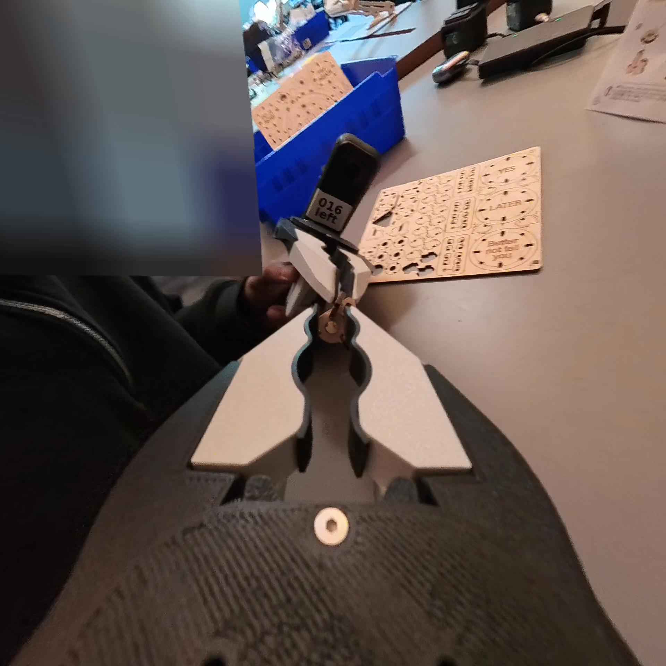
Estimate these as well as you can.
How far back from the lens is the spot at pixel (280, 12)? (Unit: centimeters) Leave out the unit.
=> 170
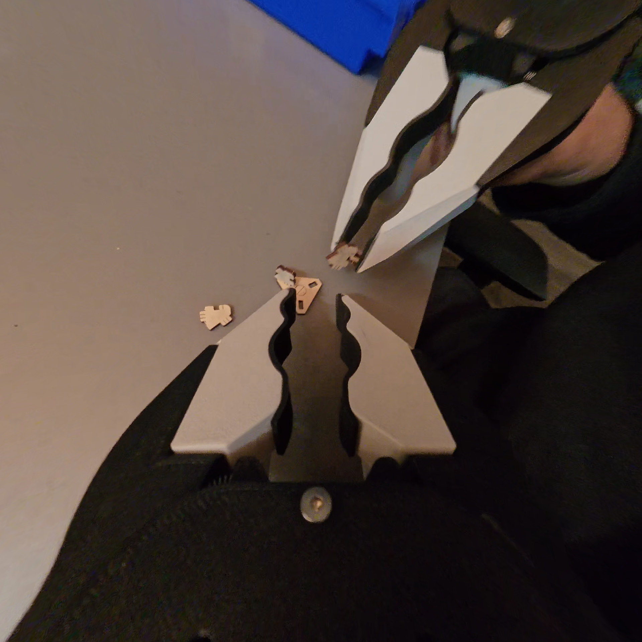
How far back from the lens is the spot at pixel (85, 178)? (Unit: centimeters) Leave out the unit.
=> 16
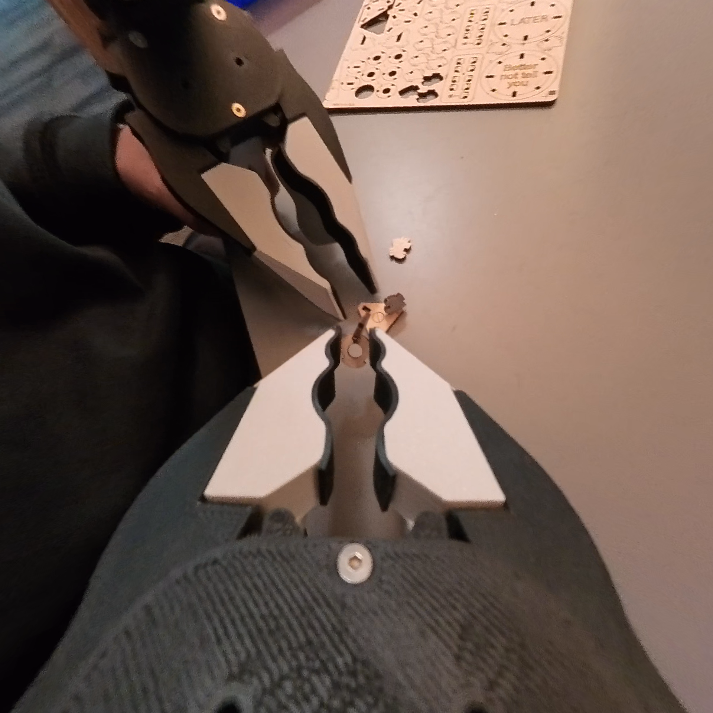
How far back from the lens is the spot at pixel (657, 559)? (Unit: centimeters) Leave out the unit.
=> 13
